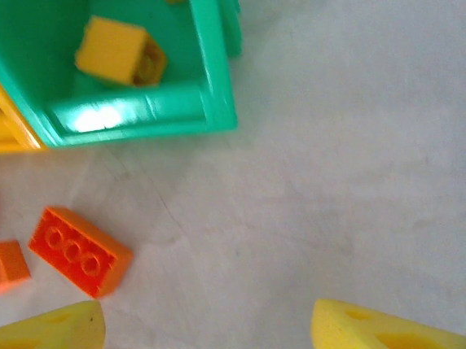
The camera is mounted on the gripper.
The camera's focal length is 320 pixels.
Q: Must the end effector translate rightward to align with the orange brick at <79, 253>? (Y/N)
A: N
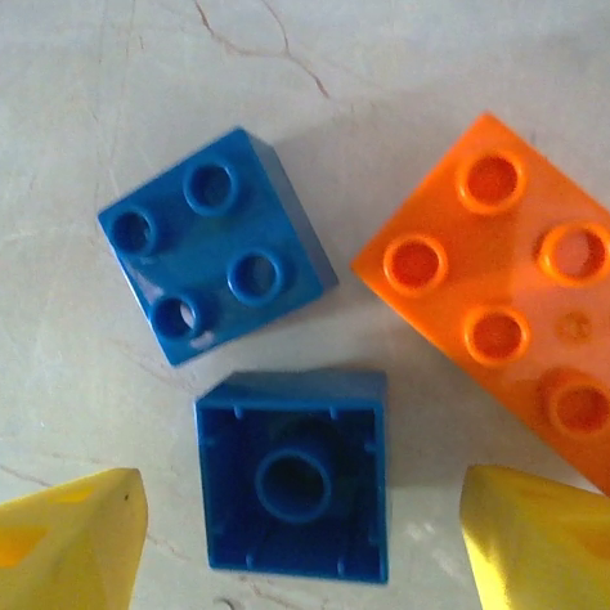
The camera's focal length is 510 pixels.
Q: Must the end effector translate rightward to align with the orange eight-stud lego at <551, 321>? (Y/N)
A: Y
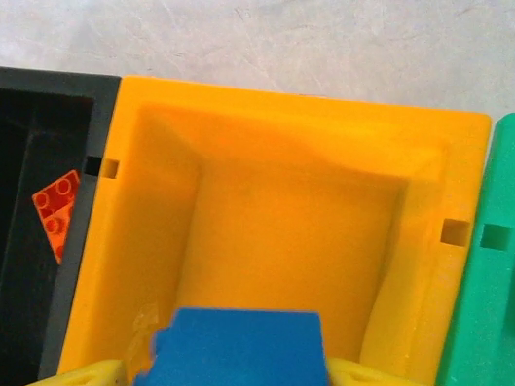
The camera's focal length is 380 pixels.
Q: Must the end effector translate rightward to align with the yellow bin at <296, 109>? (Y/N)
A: Y
